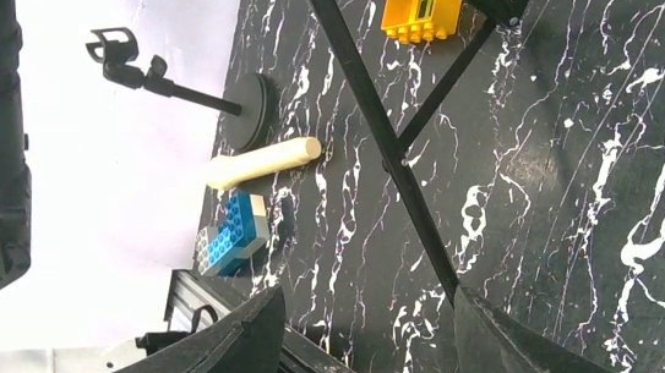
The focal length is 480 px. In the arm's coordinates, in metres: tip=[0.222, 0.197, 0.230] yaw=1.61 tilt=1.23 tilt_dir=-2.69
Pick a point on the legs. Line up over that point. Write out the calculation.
Legs: pixel (384, 132)
Going straight down, the gripper lands at: (636, 309)
Gap right in the picture ≈ -0.079 m
Gap up in the picture ≈ 0.101 m
Picture right, in the arm's axes = (cos(yaw), sin(yaw)) = (cos(1.61), sin(1.61)) = (-0.039, 0.999)
Picture up, in the arm's axes = (-sin(yaw), cos(yaw)) = (-0.999, -0.039)
Move = gap right × picture right + gap up × picture up = -0.079 × (-0.039, 0.999) + 0.101 × (-0.999, -0.039) = (-0.098, -0.083) m
Goal = tip + move = (0.222, 0.197) + (-0.098, -0.083) = (0.124, 0.114) m
Length of the move = √((-0.098)² + (-0.083)²) = 0.128 m
Lined up already (within 0.02 m)? 0.128 ≥ 0.02, so no
